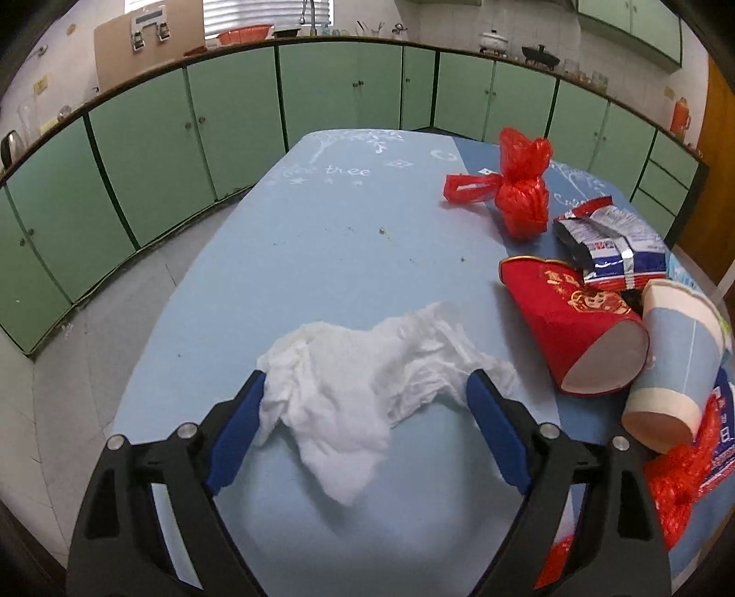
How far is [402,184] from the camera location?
0.25m

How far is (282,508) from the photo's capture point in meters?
0.09

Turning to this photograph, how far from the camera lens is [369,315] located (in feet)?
0.50

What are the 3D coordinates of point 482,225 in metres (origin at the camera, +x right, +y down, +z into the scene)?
(0.091, -0.061, 0.209)

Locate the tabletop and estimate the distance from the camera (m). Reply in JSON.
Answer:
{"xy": [322, 257], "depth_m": 0.182}

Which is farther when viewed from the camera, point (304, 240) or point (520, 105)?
point (520, 105)

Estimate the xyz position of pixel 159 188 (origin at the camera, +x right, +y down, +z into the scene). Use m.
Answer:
(-0.881, -0.470, 0.870)

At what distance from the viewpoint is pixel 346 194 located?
0.24 meters

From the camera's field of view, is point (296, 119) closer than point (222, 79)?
No

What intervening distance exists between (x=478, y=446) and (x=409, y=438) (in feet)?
0.10

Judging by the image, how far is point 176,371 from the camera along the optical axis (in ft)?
0.41

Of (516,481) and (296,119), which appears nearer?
(516,481)

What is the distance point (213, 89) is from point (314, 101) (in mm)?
546

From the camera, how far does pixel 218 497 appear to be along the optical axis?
3.38 inches

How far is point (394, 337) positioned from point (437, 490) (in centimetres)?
7.0

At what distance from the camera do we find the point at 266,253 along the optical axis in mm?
186

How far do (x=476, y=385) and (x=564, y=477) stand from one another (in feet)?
0.18

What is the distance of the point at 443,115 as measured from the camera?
185.8 cm
